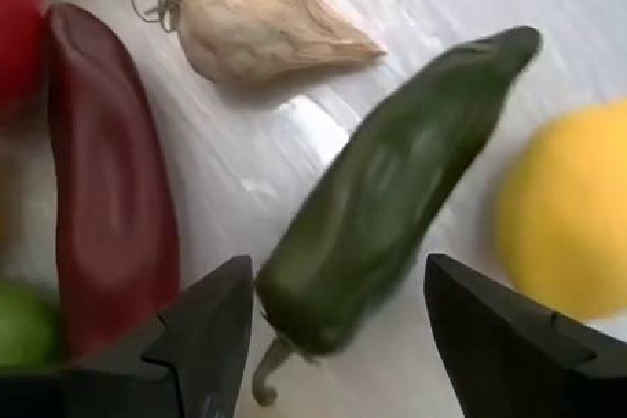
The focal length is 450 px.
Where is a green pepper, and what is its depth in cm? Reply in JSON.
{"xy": [334, 271], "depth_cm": 13.2}
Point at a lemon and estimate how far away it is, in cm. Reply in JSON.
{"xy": [602, 211], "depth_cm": 12.3}
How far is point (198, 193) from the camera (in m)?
0.173
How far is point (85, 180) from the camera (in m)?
0.140
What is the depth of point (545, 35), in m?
0.169
